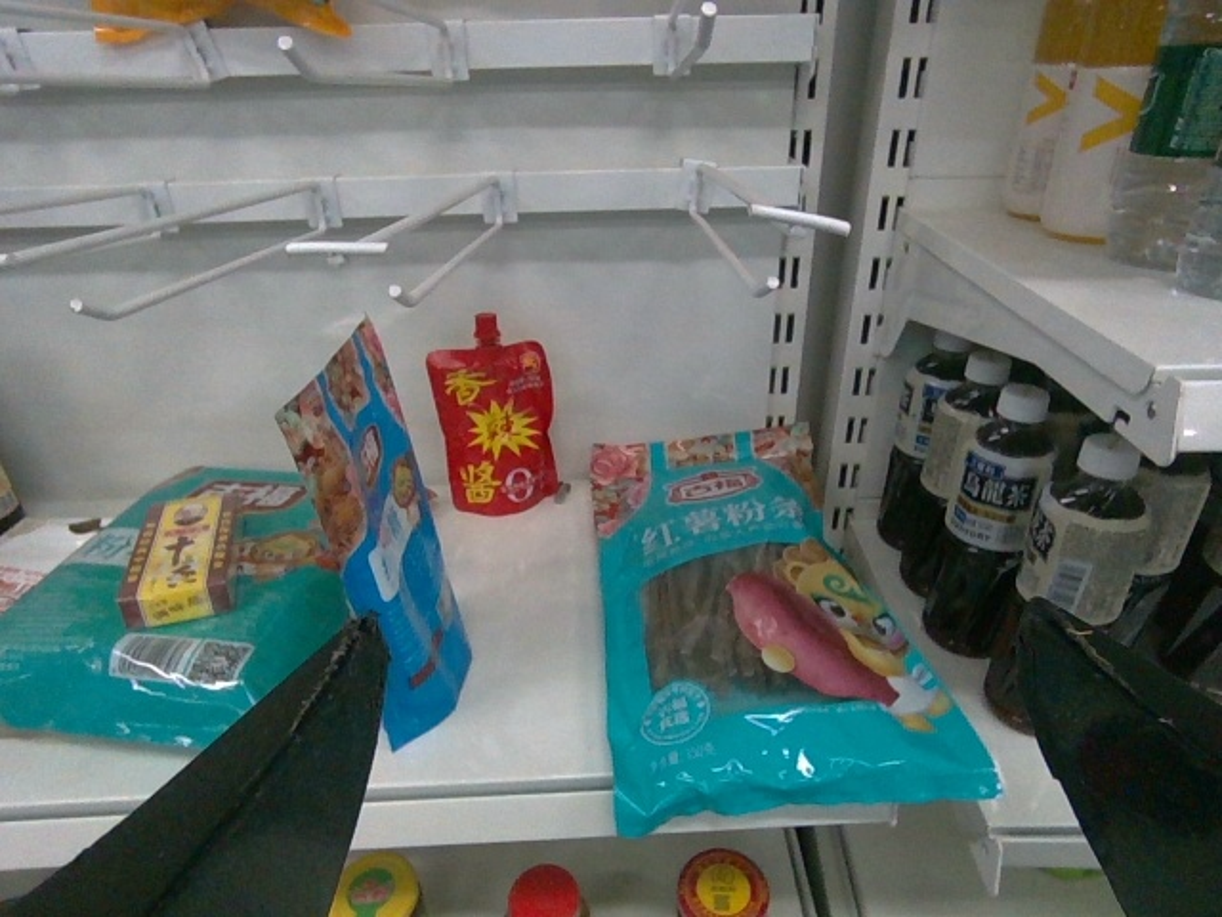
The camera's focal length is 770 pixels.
Is the snack bag at x=489, y=386's width bigger than 20 centimetres? (yes/no)
=> No
What's your best estimate of how long the snack bag at x=489, y=386 is (cm)? Round it. Spell it out.
=> Eighteen centimetres
How far is the teal plastic noodle bag at x=346, y=428 from me, looking through this camera (cm)? Round it. Spell it out.
=> Forty centimetres
At what distance from the camera does the snack bag at x=489, y=386 appear (cm)? Round it. Spell it out.
=> Sixty-three centimetres
